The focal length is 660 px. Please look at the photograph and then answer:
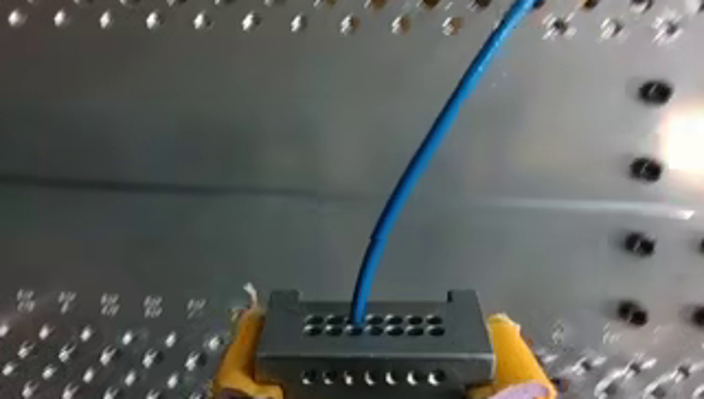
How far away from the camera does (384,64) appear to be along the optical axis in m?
0.267

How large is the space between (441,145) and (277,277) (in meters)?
0.091

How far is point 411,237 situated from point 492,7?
9.6 centimetres

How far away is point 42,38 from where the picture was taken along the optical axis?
284 millimetres

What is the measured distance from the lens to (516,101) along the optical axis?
263 mm

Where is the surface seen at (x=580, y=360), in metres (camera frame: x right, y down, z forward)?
(0.097, 0.068, 0.275)

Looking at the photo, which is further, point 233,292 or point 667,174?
point 233,292

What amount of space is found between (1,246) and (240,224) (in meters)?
0.111

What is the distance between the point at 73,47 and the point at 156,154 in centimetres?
5.5

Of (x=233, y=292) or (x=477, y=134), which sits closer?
(x=477, y=134)

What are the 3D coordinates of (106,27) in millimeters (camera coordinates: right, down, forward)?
(-101, -70, 279)

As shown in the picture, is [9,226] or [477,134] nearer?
[477,134]

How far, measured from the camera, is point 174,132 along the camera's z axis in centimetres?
28.3

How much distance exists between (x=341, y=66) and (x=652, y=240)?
0.144 meters

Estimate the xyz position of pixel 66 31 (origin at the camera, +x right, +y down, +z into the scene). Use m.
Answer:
(-0.118, -0.069, 0.282)

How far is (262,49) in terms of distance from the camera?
27.3cm

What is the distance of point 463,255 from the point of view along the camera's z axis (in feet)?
0.902

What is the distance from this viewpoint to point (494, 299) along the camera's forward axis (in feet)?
0.906

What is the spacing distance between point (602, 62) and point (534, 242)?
0.075 meters

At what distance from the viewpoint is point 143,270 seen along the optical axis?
11.58 inches

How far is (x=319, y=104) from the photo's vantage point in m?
0.273
